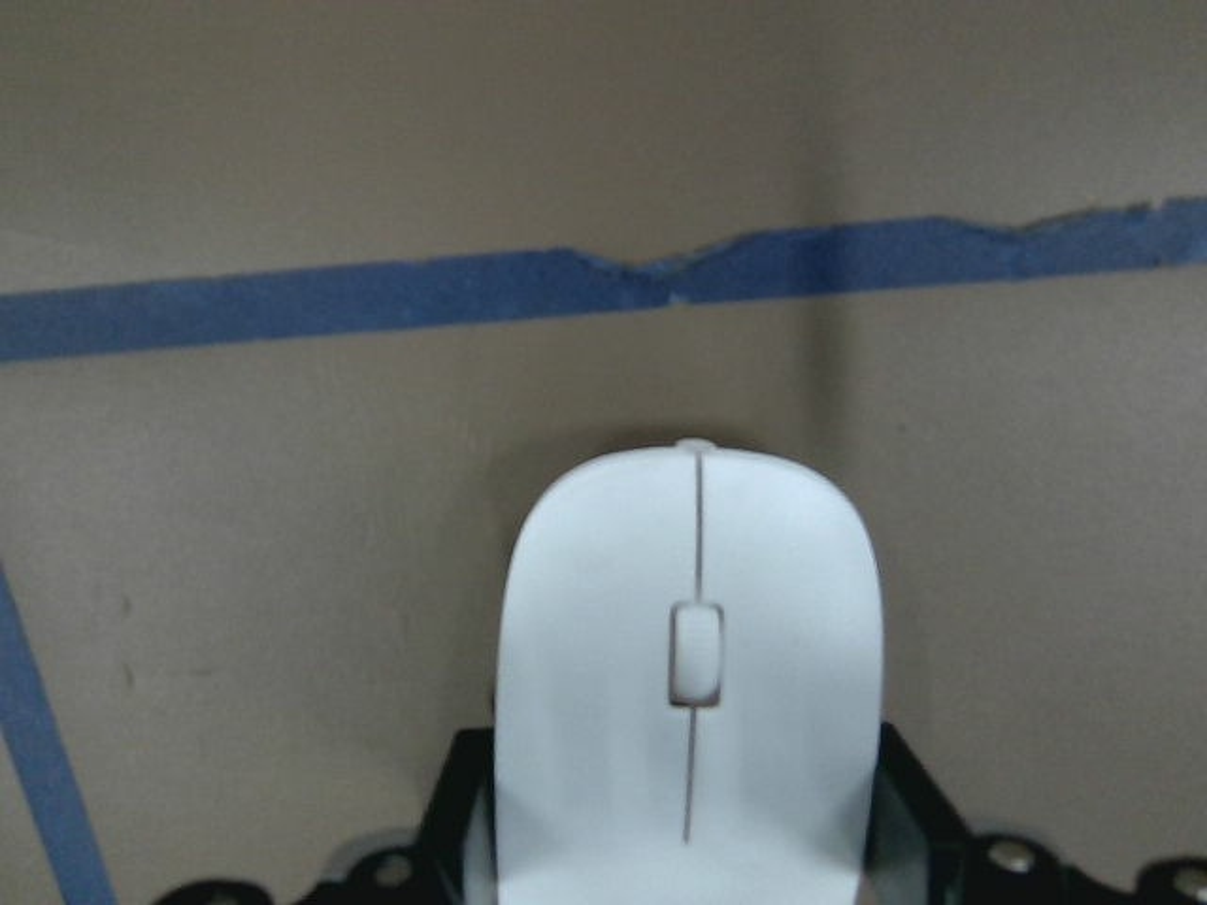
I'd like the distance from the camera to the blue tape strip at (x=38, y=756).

15.6 cm.

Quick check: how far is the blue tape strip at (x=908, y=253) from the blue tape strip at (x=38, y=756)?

Straight line: 17.1 cm.

